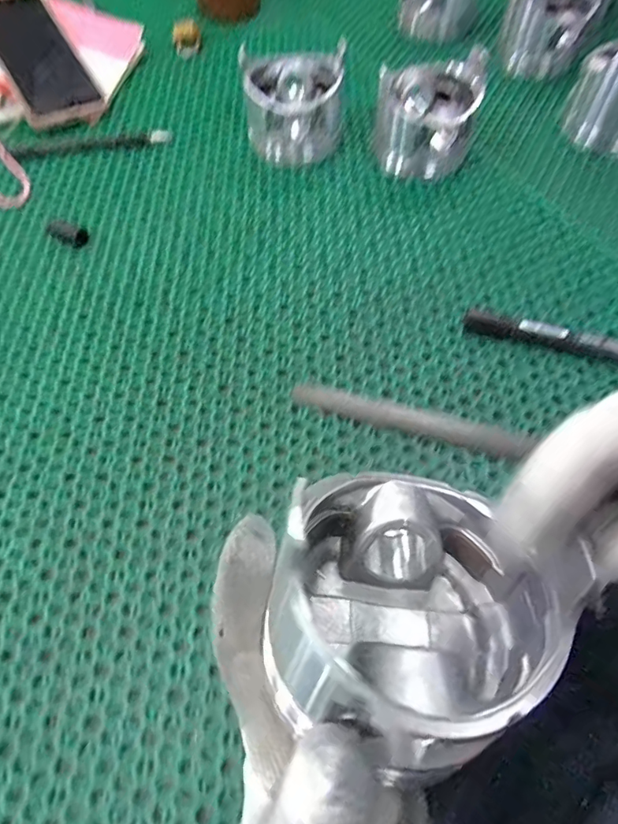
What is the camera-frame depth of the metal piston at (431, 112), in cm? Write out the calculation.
Edge pixels: (430, 62), (430, 181)
Actual size across the line of sight ≈ 10.5 cm
Size in pixels = 181 − 62 = 119 px
Focal length ≈ 500 px
Depth = focal length × actual size / size in pixels = 500 × 10.5 / 119 = 44.1 cm
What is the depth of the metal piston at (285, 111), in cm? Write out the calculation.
Edge pixels: (292, 53), (292, 168)
Actual size across the line of sight ≈ 10.4 cm
Size in pixels = 168 − 53 = 115 px
Depth = focal length × actual size / size in pixels = 500 × 10.4 / 115 = 45.2 cm
